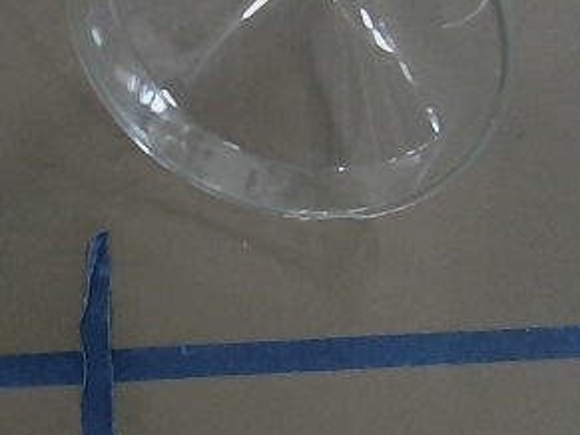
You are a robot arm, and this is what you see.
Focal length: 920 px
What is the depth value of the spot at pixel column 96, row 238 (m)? 0.274 m or so.
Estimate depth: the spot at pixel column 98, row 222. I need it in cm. Looks like 27.5 cm.
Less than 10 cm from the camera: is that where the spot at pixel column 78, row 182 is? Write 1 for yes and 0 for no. 0
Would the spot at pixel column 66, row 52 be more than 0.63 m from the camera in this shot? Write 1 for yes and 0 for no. 0
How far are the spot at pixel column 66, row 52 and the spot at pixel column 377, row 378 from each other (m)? Roughly 0.137 m.
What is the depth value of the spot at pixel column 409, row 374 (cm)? 27.6 cm, roughly.
